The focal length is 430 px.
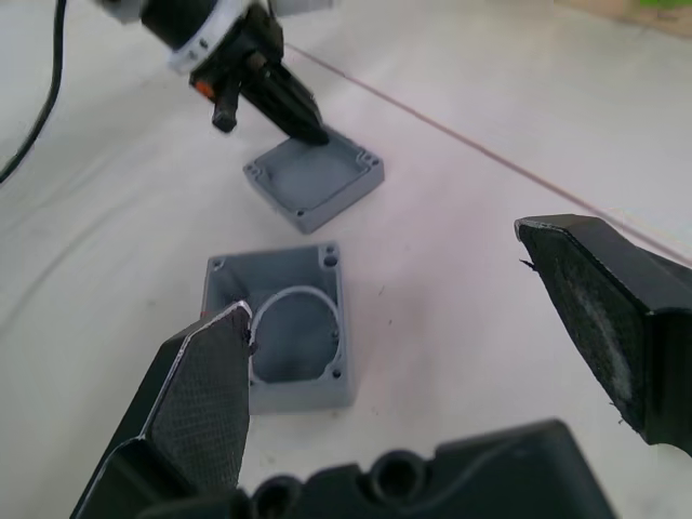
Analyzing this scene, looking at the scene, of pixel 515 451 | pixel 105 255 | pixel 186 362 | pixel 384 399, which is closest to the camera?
pixel 515 451

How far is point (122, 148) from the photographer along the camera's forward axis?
0.341m

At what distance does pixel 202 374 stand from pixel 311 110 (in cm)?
25.0

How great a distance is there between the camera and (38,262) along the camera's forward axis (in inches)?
11.13

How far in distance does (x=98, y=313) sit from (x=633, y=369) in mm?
280

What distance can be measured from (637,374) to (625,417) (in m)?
0.011

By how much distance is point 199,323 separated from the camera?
0.089 meters

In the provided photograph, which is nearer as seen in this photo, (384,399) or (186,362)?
(186,362)

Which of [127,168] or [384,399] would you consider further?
[127,168]

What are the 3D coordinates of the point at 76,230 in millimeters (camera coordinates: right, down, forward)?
(-190, -18, 297)

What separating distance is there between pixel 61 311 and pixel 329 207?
180mm

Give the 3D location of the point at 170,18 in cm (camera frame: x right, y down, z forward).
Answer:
(-9.8, -13.3, 23.4)

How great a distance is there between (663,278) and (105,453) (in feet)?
0.287

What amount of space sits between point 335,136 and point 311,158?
0.023 meters

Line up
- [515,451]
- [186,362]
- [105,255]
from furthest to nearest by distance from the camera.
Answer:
[105,255] → [186,362] → [515,451]

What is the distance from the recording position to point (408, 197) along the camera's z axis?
279mm

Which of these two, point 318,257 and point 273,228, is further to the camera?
point 273,228

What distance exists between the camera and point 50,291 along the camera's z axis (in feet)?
0.888

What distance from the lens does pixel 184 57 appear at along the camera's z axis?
24.8 cm

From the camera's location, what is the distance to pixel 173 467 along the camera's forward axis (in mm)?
64

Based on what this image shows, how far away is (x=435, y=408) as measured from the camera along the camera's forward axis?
205 millimetres

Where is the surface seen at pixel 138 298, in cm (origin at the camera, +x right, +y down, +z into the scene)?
(-13.1, 2.7, 26.7)

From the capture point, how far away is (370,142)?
0.992 ft
